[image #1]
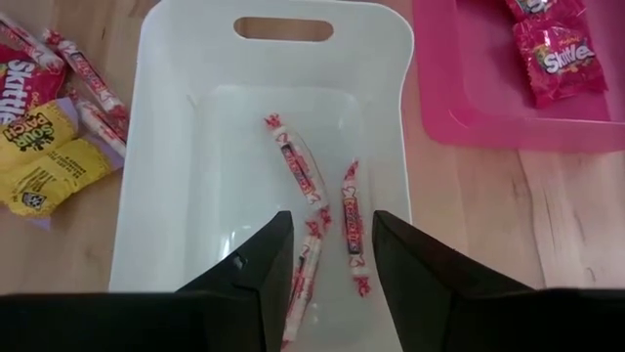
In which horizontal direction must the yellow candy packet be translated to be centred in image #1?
right
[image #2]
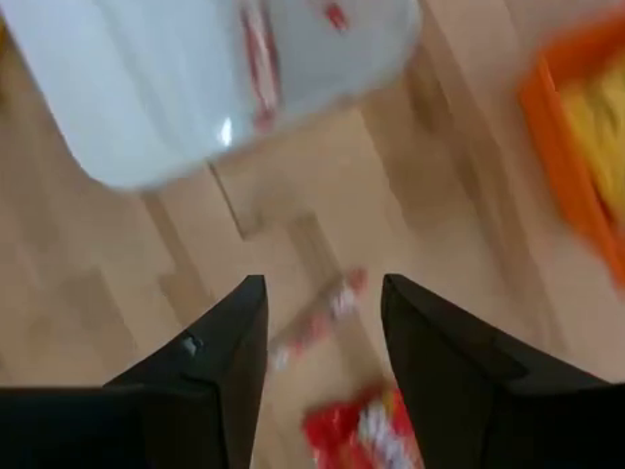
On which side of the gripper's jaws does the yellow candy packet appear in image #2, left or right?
right
